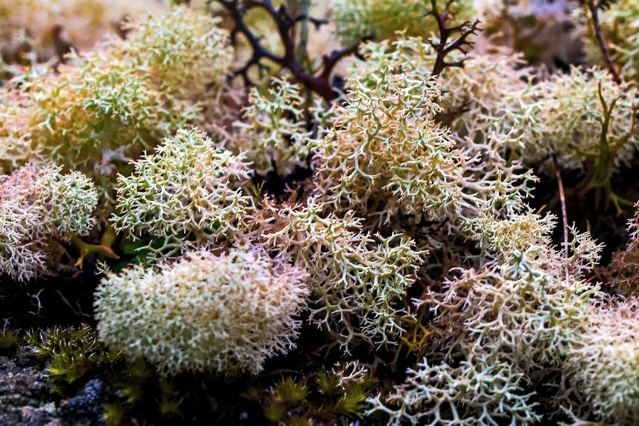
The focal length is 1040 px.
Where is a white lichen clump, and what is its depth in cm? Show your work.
Position in the image: (205, 311)
Edges: (96, 317), (302, 304)
Size in pixels = sqrt((302 - 96)^2 + (317 - 304)^2) = 206 px
Real size: about 3.7 cm
Distance from the camera = focal length * real size / size in pixels = 1040 * 3.7 / 206 = 18.7 cm
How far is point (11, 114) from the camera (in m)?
0.237
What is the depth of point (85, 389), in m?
0.195
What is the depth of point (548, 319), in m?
0.192
